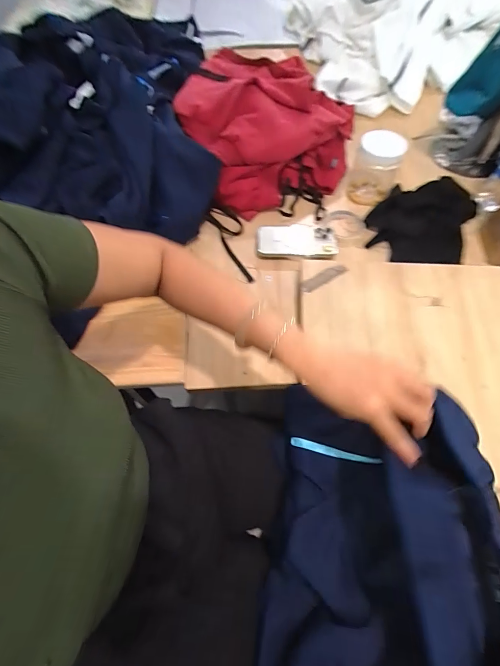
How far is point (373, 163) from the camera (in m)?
0.712
